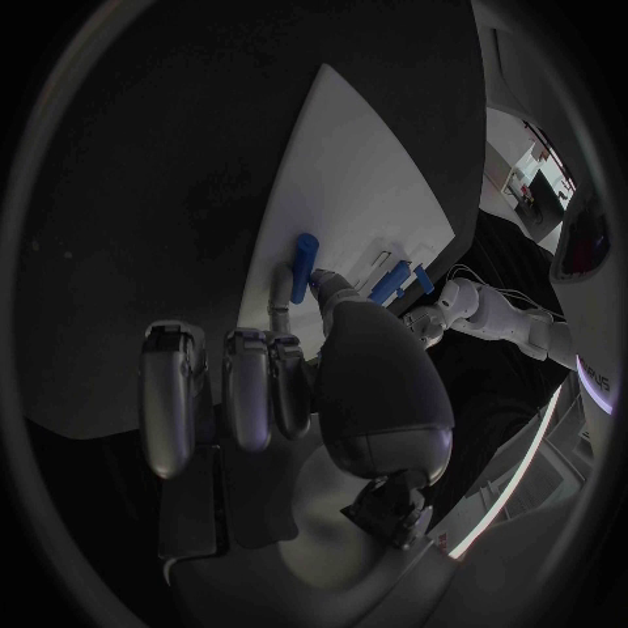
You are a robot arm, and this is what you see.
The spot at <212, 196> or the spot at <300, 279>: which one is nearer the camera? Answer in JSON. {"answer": "spot at <212, 196>"}
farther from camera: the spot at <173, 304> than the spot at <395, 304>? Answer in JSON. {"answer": false}
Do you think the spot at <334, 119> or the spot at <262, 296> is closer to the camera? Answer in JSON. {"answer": "spot at <334, 119>"}
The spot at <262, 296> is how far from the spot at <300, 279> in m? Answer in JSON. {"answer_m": 0.036}
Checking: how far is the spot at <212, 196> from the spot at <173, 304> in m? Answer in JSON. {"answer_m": 0.069}
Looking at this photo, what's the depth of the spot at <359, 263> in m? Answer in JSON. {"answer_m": 0.174}
